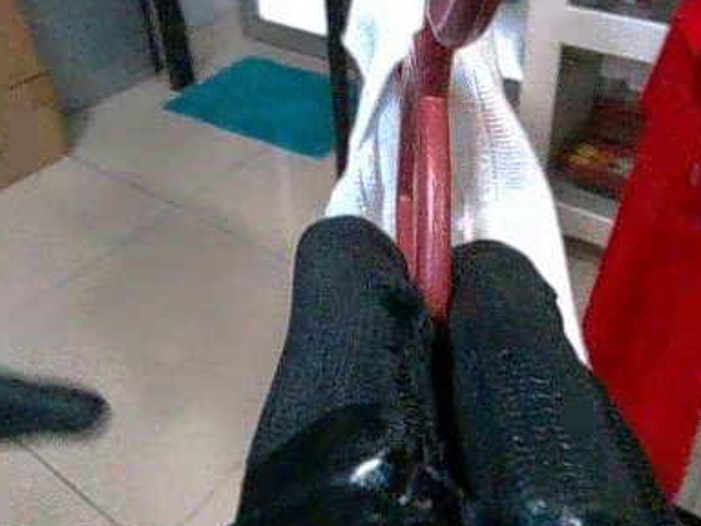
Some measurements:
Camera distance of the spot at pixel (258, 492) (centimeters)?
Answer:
It's about 6.4 centimeters away.
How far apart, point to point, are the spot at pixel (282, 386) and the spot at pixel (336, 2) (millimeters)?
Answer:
701 millimeters
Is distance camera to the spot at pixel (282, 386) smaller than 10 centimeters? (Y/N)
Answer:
Y
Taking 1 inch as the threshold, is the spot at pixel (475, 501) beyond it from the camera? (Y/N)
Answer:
Y
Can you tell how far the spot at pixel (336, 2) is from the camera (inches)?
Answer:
The spot at pixel (336, 2) sits about 28.2 inches away.
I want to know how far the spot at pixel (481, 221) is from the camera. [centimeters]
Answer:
Depth: 12.9 centimeters.
